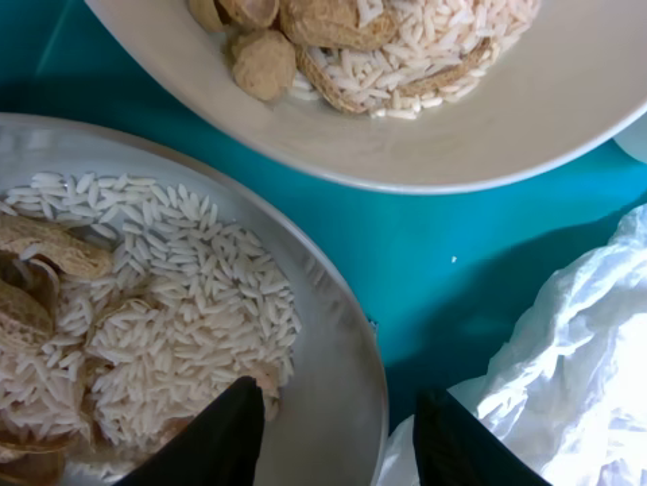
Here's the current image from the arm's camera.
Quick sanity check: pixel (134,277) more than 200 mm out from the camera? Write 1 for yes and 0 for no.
0

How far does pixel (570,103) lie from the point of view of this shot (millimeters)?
Looks like 82 mm.

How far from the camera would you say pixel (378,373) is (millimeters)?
The depth is 117 mm.

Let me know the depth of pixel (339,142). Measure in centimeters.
I'd say 8 cm.

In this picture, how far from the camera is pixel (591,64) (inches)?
The camera is 3 in from pixel (591,64).

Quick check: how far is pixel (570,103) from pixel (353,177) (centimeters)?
roughly 5 cm

